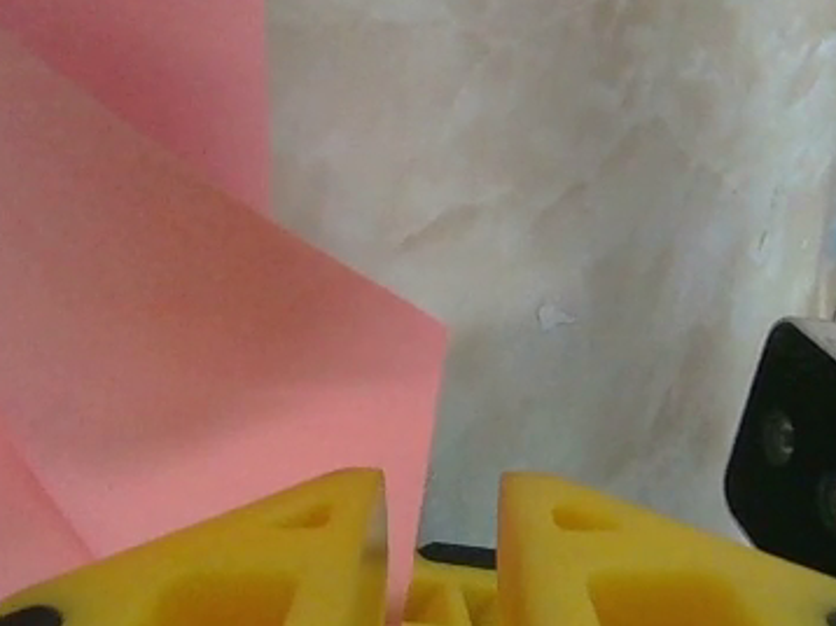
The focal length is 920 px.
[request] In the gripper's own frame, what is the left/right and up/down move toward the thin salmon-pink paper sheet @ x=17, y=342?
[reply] Shift it 51 mm left and 7 mm up.
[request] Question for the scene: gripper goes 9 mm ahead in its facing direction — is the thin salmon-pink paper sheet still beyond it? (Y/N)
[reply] Y
